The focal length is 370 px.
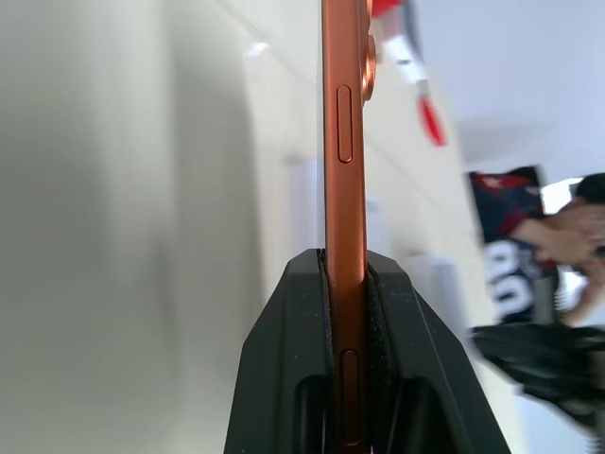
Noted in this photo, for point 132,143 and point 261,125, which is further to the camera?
point 261,125

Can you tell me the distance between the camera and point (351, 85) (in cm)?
8.5

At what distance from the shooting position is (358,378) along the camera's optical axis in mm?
73

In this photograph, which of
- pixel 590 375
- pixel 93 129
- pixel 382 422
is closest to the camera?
pixel 382 422

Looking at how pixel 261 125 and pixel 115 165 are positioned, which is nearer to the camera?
pixel 115 165

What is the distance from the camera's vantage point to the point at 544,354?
193 millimetres

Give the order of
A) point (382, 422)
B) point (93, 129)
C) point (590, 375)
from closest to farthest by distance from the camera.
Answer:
point (382, 422), point (93, 129), point (590, 375)

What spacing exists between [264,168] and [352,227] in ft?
0.506

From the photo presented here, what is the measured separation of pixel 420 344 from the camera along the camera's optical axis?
2.42 inches

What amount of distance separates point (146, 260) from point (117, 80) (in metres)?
0.076

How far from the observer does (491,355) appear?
0.605 ft

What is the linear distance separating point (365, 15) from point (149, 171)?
0.106 metres

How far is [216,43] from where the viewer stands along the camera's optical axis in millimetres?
213

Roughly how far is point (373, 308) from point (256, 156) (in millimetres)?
166

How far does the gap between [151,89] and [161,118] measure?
0.55 inches

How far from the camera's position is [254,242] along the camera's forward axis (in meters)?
0.201

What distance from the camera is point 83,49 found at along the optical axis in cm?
14.3

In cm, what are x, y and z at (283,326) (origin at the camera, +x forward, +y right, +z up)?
(6.5, -0.3, -1.7)

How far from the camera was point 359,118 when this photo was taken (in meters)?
0.083

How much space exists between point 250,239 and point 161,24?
115 mm

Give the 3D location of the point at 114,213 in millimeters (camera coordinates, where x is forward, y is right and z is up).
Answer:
(138, -70, 6)

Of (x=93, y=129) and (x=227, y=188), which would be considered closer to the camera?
(x=93, y=129)

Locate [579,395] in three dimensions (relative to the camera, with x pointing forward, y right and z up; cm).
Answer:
(19.2, 14.5, -8.8)
